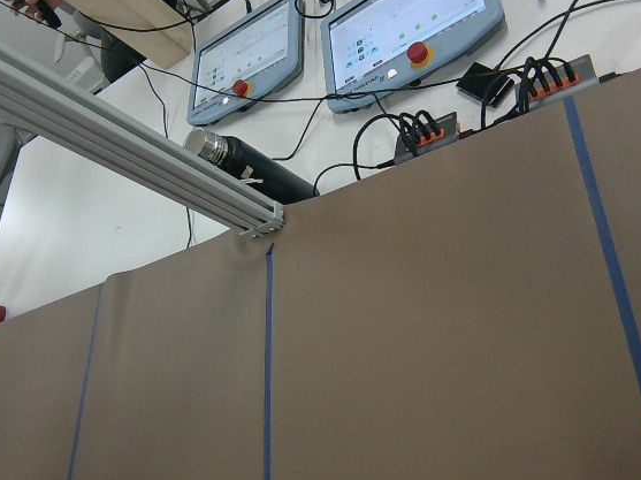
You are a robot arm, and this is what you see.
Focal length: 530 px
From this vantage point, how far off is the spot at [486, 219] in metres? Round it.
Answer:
0.54
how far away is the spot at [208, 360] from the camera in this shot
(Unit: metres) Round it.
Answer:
0.72
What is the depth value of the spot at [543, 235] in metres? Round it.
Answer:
0.50
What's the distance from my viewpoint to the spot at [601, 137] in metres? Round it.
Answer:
0.49
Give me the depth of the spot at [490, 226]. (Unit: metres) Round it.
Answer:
0.53
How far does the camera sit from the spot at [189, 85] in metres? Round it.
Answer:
1.21
